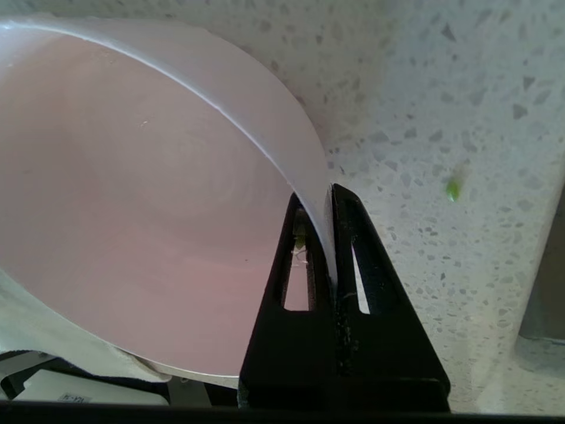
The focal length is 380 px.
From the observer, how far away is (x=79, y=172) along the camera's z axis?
0.155 metres

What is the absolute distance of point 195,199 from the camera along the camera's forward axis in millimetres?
171

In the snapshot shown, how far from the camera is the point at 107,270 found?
162mm

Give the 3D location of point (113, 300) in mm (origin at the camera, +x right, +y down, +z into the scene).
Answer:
(-70, 37, 159)

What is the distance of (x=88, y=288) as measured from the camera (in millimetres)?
155

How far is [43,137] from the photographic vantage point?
140 mm

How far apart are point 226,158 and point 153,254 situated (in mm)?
58

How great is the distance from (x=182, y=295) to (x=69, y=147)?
76mm

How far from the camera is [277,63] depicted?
0.134m

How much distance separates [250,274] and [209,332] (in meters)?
0.030

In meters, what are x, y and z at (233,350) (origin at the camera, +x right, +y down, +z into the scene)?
(-0.020, 0.056, 0.154)

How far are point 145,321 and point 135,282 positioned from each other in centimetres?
1.8

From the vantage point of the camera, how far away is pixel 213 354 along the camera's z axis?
0.508 feet

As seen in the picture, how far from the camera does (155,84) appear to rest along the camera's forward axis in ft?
0.465

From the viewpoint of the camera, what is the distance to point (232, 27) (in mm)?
132

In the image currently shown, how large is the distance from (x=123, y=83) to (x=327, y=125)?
78 millimetres

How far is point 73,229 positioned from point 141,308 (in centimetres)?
4.3

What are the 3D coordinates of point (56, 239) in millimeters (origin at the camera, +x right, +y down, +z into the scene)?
(-88, 11, 149)
